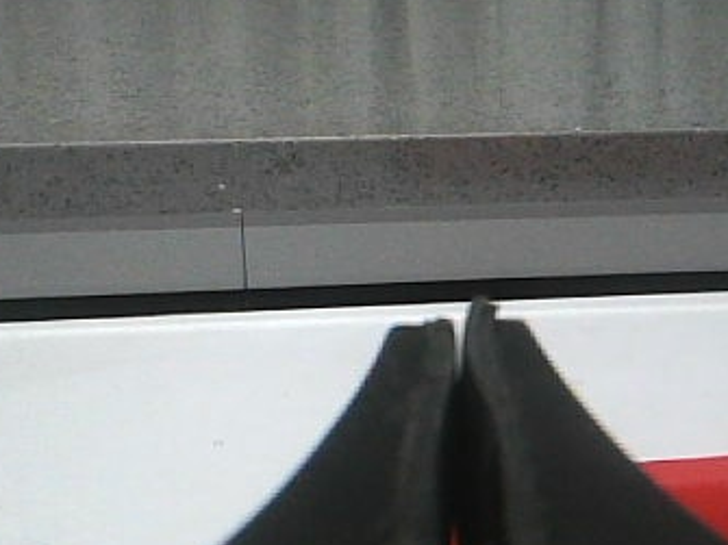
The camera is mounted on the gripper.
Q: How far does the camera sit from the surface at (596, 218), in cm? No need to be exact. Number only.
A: 57
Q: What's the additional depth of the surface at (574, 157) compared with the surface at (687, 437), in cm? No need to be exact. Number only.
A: 8
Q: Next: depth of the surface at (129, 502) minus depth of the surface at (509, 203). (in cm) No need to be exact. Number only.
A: -11
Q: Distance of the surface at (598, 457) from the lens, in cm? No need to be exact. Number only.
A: 8
